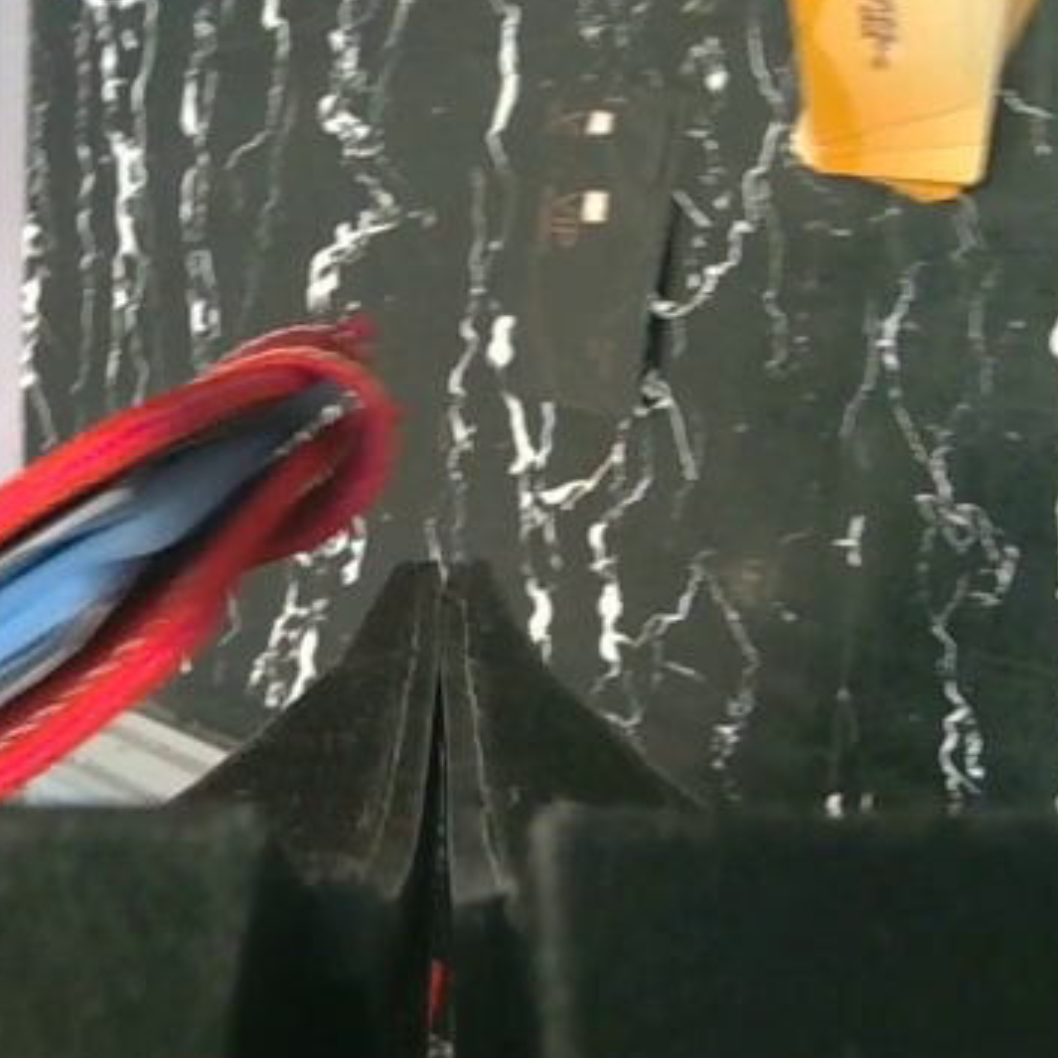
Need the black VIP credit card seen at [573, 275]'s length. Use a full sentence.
The maximum extent of the black VIP credit card seen at [573, 275] is roughly 0.115 metres.

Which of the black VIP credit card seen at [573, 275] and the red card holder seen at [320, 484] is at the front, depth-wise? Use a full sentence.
When the black VIP credit card seen at [573, 275] and the red card holder seen at [320, 484] are compared by distance to the camera, the closer is the red card holder.

